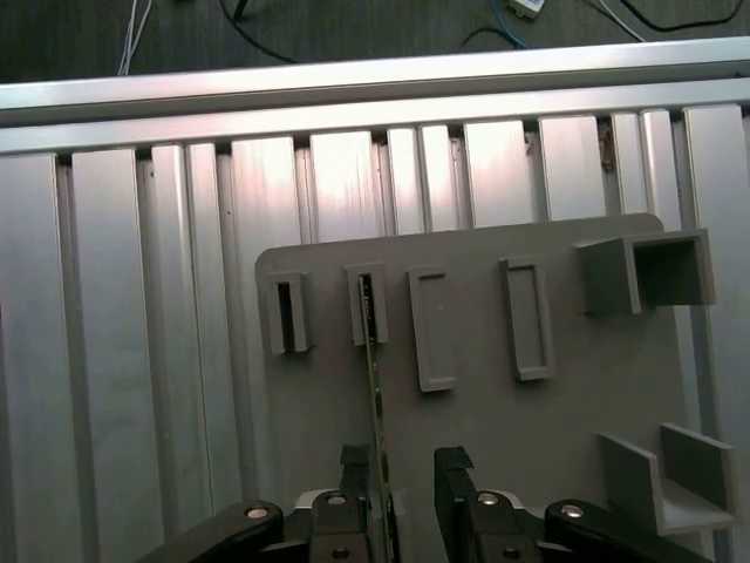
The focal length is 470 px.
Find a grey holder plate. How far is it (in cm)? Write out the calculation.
Pixel: (498, 366)
Endpoints: (272, 412), (680, 373)
Apparent size = √((680 - 272)² + (412 - 373)²) = 410 px
Real size ≈ 20.5 cm
Distance = focal length × real size / apparent size = 470 × 20.5 / 410 = 23.5 cm
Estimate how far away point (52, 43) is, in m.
1.08
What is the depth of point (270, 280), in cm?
20.4
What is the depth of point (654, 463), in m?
0.19
